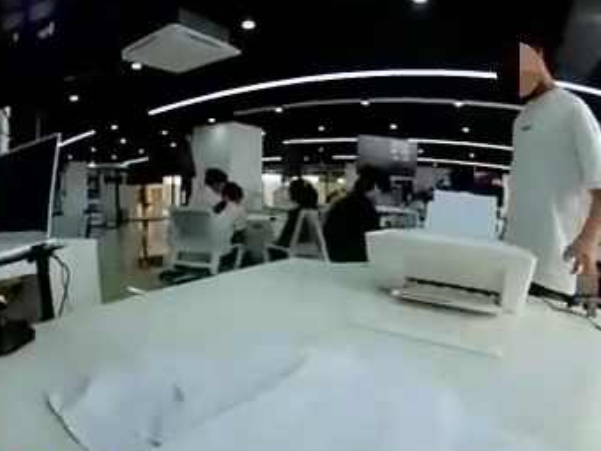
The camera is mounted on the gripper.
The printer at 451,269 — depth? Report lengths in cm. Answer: 84.6 cm
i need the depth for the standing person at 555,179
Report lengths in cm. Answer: 92.9 cm
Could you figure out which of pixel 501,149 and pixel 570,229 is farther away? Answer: Pixel 501,149
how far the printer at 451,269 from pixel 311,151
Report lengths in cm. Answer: 464.4 cm
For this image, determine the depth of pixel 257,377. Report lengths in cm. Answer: 41.7 cm
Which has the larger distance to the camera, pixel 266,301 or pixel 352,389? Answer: Pixel 266,301
